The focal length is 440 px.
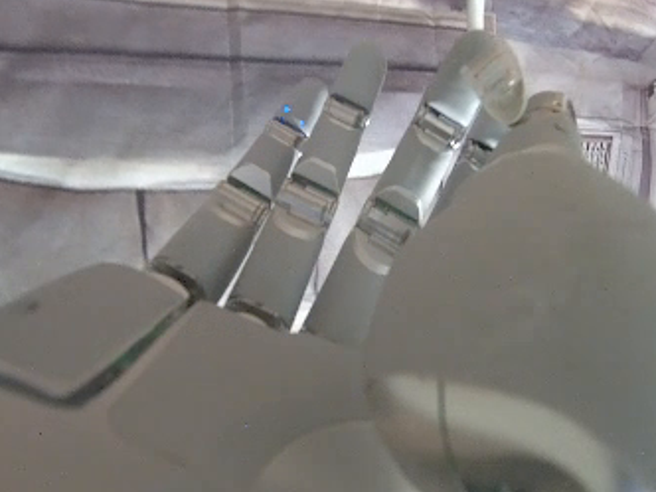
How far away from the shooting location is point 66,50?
41.7cm

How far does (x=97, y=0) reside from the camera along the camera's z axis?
1.373ft

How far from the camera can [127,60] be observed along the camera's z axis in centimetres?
43.0

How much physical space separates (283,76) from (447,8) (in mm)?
220

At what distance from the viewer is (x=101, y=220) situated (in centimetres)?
43.5

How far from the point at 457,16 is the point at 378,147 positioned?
7.11 inches

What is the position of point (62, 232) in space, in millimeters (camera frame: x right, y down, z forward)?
(-250, -13, 431)

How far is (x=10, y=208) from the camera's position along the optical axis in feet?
1.39

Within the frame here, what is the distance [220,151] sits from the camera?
0.45 m

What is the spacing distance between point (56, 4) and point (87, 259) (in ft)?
0.71

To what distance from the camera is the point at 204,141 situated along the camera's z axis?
1.470ft

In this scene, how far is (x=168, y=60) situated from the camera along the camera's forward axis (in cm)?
43.9

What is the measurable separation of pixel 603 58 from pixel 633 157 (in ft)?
0.48

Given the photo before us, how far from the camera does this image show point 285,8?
46.4 cm

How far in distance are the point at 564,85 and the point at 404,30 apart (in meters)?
0.25

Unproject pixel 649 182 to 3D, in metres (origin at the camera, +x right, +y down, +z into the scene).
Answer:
(0.506, -0.092, 0.661)

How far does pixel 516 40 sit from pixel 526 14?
38 millimetres

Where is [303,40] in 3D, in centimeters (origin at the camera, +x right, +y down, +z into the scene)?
(-2.5, -20.5, 46.9)
